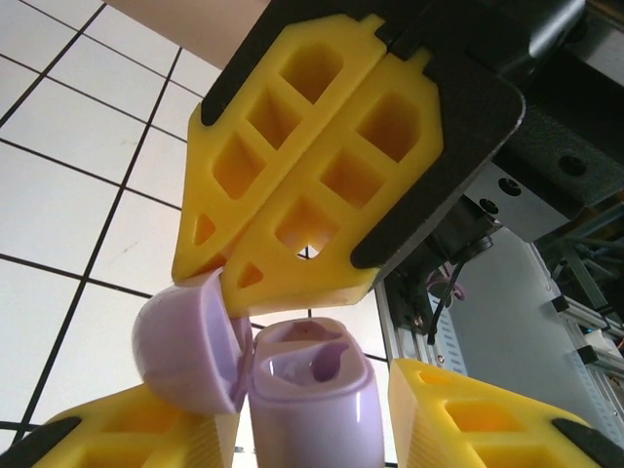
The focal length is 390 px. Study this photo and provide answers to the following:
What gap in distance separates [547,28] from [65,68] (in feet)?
1.481

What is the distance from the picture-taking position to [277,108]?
0.079m

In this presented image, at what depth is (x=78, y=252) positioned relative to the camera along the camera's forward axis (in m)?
0.287

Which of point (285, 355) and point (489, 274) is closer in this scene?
point (285, 355)

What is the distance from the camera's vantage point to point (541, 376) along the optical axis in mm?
592

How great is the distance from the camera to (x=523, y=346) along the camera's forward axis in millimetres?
614

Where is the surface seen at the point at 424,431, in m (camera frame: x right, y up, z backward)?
(0.020, -0.034, -0.066)

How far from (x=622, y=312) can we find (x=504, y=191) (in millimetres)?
3776

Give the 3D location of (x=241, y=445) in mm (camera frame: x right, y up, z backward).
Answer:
(-49, -150, -274)

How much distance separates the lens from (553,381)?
0.605 m

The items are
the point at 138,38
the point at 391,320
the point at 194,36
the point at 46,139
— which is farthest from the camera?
the point at 194,36

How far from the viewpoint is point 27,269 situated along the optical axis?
26.0cm

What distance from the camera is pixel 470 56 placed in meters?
0.065

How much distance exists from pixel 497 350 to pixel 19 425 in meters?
0.565

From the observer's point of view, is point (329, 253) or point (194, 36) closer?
point (329, 253)

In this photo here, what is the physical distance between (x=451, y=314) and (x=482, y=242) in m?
0.160

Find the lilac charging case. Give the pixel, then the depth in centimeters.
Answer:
(312, 409), 5.4 centimeters

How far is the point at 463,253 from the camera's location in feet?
1.432
